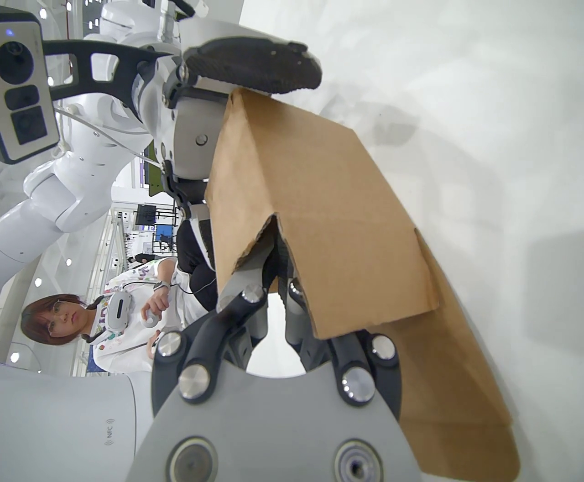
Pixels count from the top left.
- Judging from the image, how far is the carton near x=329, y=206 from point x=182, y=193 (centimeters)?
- 10.6 cm
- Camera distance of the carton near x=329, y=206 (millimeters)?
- 88 mm
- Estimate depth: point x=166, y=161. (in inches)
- 5.5 in
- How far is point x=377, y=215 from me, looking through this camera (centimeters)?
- 9.8 cm
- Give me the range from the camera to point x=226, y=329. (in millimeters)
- 68 mm
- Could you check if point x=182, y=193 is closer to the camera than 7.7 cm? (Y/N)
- N
